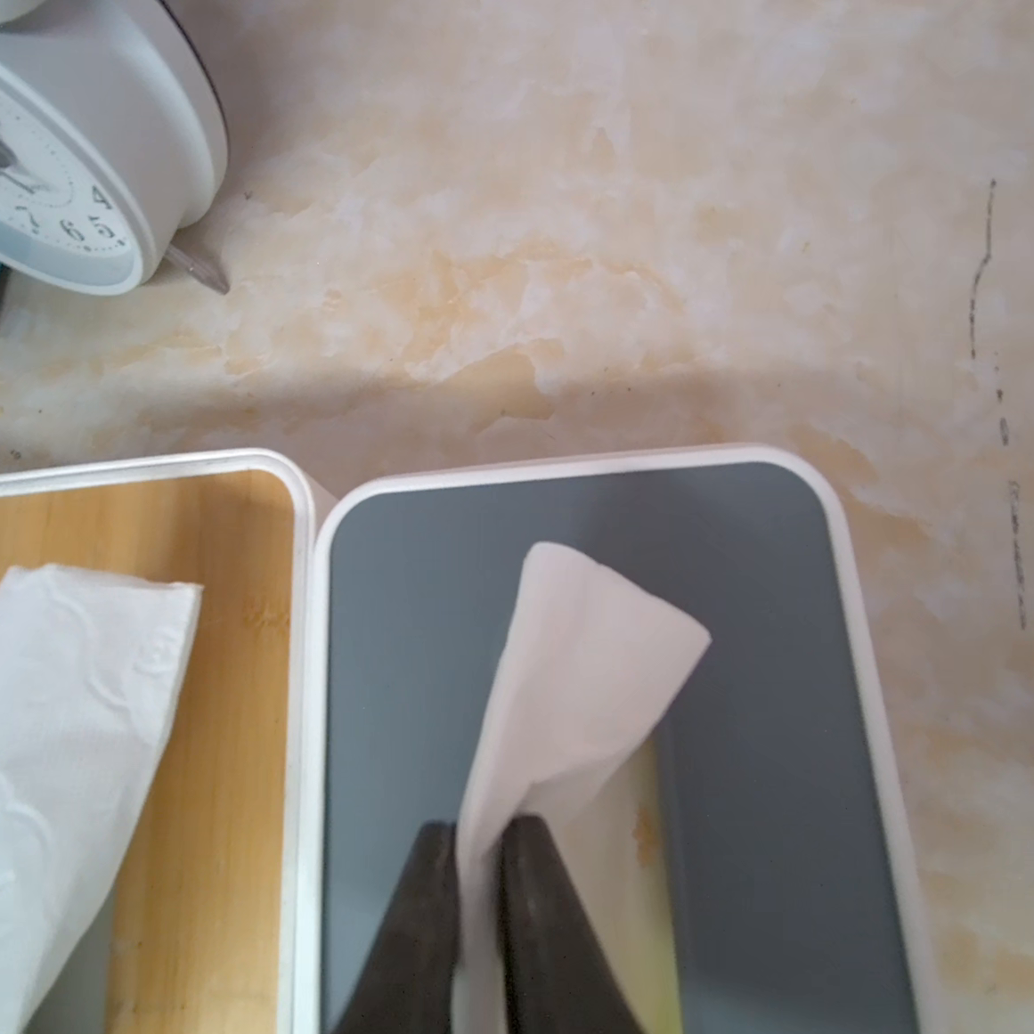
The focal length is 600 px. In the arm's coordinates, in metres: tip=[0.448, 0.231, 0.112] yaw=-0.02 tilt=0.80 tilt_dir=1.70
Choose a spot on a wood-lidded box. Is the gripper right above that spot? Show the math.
Wood-lidded box: at (248, 785)
Where the gripper would land: (477, 868)
Offset right in the image ≈ -0.058 m
Offset up in the image ≈ 0.009 m
Image right, in the arm's axes = (cos(yaw), sin(yaw)) = (cos(-0.02), sin(-0.02)) = (1.000, -0.020)
Image up, in the arm's axes = (-sin(yaw), cos(yaw)) = (0.020, 1.000)
Move = offset right × image right + offset up × image up = -0.058 × (1.000, -0.020) + 0.009 × (0.020, 1.000) = (-0.058, 0.010) m
Goal = tip + move = (0.448, 0.231) + (-0.058, 0.010) = (0.390, 0.241) m
Length of the move = √((-0.058)² + 0.010²) = 0.059 m
Lined up (within 0.02 m)? 0.059 ≥ 0.02, so no
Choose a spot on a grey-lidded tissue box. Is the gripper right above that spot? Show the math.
Grey-lidded tissue box: at (769, 648)
Where the gripper would land: (477, 868)
Offset right in the image ≈ 0.057 m
Offset up in the image ≈ 0.036 m
Image right, in the arm's axes = (cos(yaw), sin(yaw)) = (cos(-0.02), sin(-0.02)) = (1.000, -0.020)
Image up, in the arm's axes = (-sin(yaw), cos(yaw)) = (0.020, 1.000)
Move = offset right × image right + offset up × image up = 0.057 × (1.000, -0.020) + 0.036 × (0.020, 1.000) = (0.058, 0.035) m
Goal = tip + move = (0.448, 0.231) + (0.058, 0.035) = (0.506, 0.266) m
Length of the move = √(0.058² + 0.035²) = 0.068 m
Lined up (within 0.02 m)? 0.068 ≥ 0.02, so no
